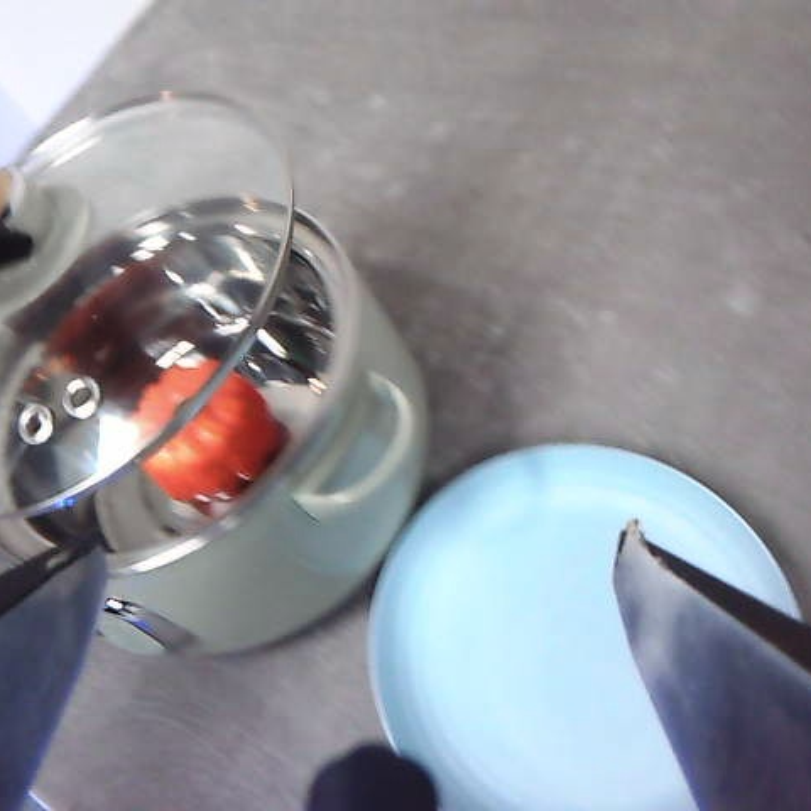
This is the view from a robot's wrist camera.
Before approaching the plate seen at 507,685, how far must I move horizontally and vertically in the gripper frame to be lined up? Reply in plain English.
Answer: Go 0.073 m to the right and 0.197 m down.
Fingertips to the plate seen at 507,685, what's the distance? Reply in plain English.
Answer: Approximately 0.282 m.
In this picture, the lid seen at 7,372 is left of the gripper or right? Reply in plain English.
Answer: I'm going with left.
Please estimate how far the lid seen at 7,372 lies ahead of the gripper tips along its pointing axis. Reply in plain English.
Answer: 0.299 m ahead.
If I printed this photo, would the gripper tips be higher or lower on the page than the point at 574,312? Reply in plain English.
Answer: In the photo, the gripper tips appear lower than the point at 574,312.
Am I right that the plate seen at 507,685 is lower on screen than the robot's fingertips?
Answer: Yes.
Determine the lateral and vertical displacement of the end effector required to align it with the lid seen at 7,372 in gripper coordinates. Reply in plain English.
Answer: The alignment correction needed for the lid seen at 7,372 in the end effector's frame is 0.201 m to the left and 0.069 m down.
